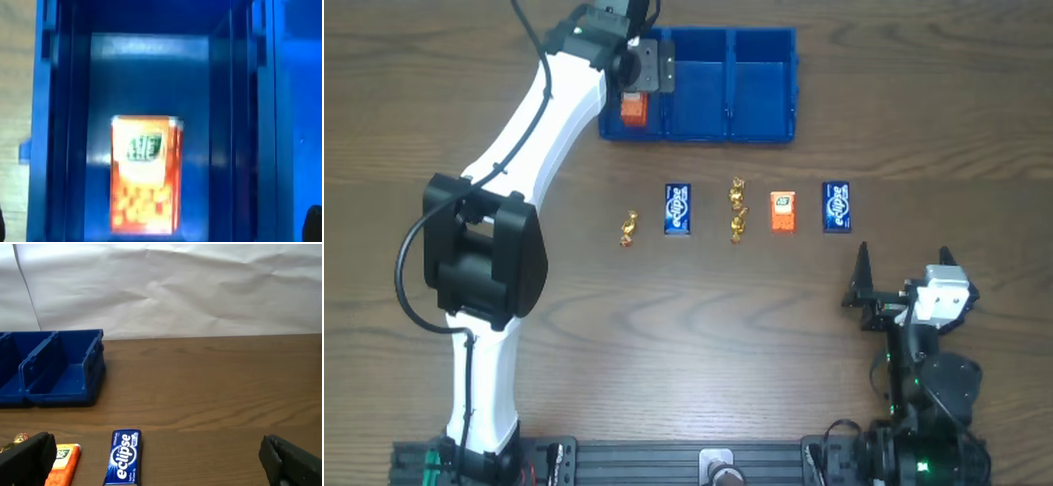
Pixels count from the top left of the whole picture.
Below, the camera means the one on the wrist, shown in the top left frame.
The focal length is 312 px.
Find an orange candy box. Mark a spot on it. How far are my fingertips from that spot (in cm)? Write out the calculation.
Where the fingertips would meet: pixel (147, 223), depth ≈ 9.6 cm
Orange candy box: pixel (146, 186), depth ≈ 15.8 cm
Ahead = object depth - fingertip depth = 15.8 - 9.6 = 6.2 cm
Right of the fingertips ≈ -0.1 cm
Down from the fingertips ≈ 0.4 cm
Straight-line distance = √(ahead² + right² + down²) = √(6.2² + (-0.1)² + 0.4²) = 6.2 cm
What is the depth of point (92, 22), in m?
0.19
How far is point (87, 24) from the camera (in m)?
0.19
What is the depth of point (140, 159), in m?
0.16
